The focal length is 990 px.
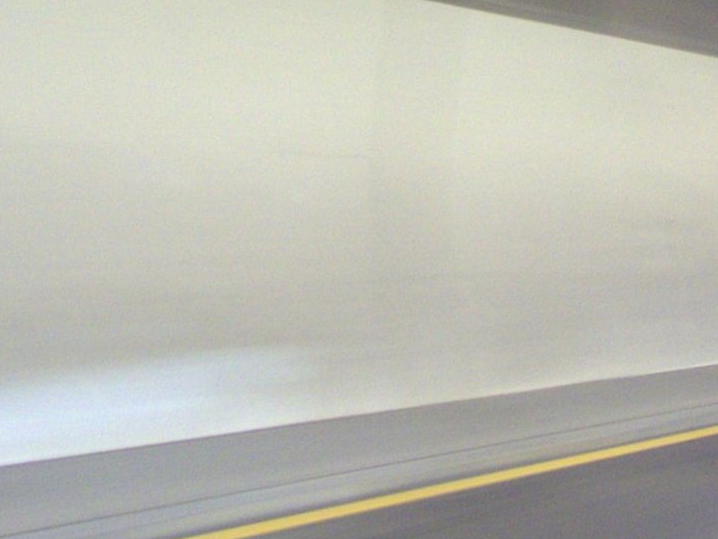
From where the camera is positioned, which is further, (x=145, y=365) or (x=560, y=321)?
(x=560, y=321)

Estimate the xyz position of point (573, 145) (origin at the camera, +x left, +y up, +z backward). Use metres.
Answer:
(-1.92, 1.06, -8.71)

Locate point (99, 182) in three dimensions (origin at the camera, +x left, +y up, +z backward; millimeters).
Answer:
(1589, 517, -6309)

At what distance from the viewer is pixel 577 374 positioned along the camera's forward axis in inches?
329

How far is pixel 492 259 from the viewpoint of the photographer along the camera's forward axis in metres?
8.15

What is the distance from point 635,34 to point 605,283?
2197 mm

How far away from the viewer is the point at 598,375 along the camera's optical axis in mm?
8488

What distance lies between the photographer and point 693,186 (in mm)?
9692

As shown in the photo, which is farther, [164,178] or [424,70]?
[424,70]

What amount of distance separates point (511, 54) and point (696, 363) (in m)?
3.46

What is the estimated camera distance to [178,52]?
257 inches

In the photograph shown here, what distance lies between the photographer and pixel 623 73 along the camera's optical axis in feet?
29.0

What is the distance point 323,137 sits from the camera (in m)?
7.24

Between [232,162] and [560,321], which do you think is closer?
[232,162]

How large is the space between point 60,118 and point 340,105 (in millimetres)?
2008

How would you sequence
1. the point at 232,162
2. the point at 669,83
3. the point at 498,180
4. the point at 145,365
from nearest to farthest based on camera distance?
1. the point at 145,365
2. the point at 232,162
3. the point at 498,180
4. the point at 669,83

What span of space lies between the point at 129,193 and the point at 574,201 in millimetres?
4037

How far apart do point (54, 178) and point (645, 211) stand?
5.52 m

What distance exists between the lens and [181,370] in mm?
6441

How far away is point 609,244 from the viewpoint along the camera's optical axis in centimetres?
896

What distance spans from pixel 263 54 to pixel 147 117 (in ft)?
3.01

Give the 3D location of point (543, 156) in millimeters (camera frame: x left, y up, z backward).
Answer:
(-1601, 942, -8501)

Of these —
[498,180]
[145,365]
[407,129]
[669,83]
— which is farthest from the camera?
[669,83]
